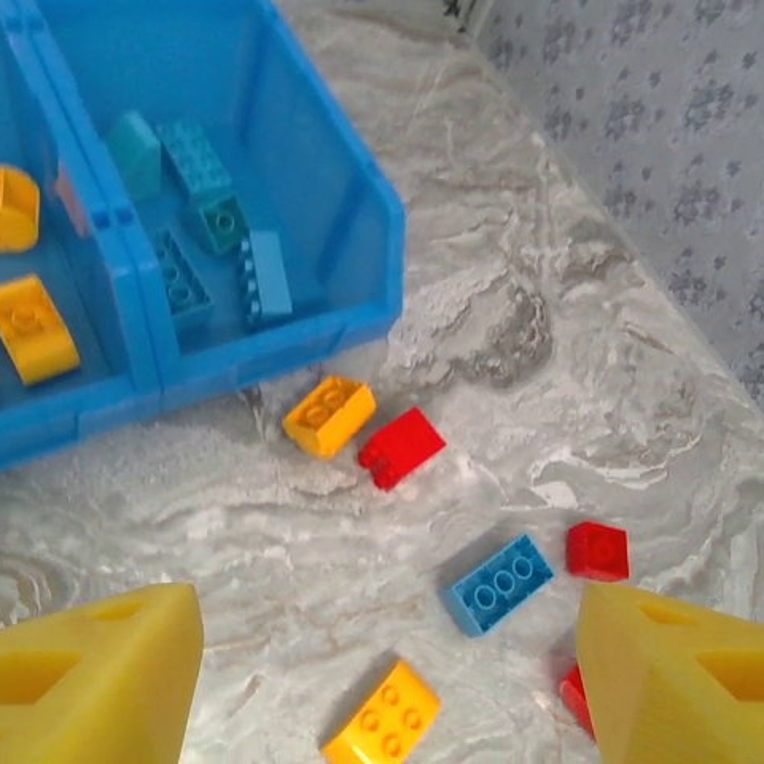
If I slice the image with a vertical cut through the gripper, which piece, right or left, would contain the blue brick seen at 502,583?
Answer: Right
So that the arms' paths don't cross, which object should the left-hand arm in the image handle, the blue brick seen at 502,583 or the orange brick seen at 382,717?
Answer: The orange brick
